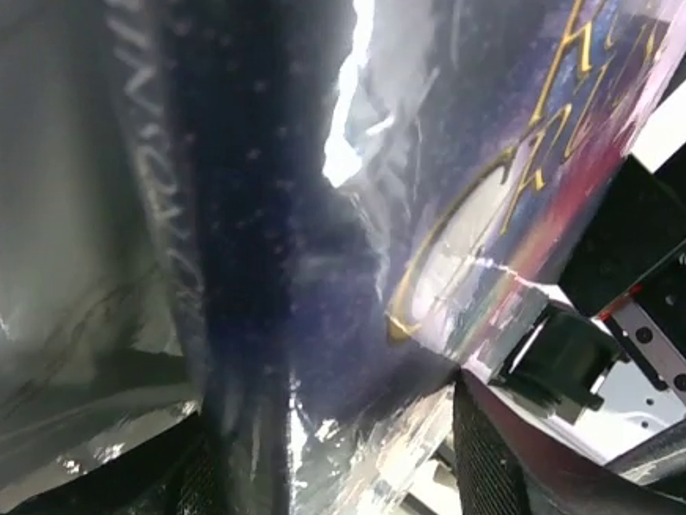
<question>If I'm looking through this camera, how far away is the point at (216, 229)? A rough figure will do.</question>
<answer>2 inches</answer>
<question>What is the distance between the camera and the point at (502, 117)? A rough figure will do.</question>
<answer>3 inches</answer>
<question>How long would a straight line from the point at (49, 296) to the point at (216, 229) be? A rough figure will do.</question>
<answer>1 inch</answer>
